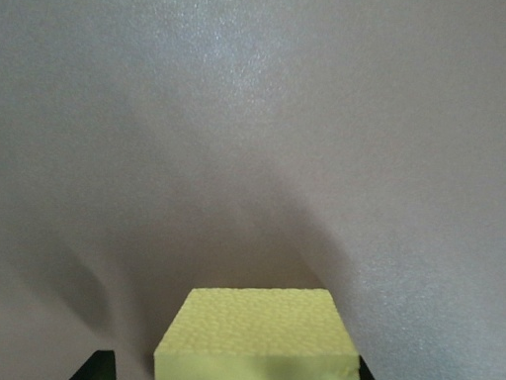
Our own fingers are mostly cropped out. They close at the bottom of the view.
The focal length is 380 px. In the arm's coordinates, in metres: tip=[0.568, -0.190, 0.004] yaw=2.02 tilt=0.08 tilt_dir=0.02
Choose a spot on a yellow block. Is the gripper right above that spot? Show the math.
Yellow block: pixel (257, 365)
Going straight down, the gripper lands at: (229, 373)
Error right in the image ≈ 0.014 m
Error up in the image ≈ 0.030 m
Image right, in the arm's axes = (cos(yaw), sin(yaw)) = (cos(2.02), sin(2.02)) = (-0.434, 0.901)
Image up, in the arm's axes = (-sin(yaw), cos(yaw)) = (-0.901, -0.434)
Move = error right * image right + error up * image up = 0.014 * (-0.434, 0.901) + 0.030 * (-0.901, -0.434) = (-0.033, 0.000) m
Goal = tip + move = (0.568, -0.190) + (-0.033, 0.000) = (0.535, -0.190) m
Length of the move = sqrt((-0.033)^2 + 0.000^2) = 0.033 m
Lined up (within 0.02 m)? 0.033 >= 0.02, so no
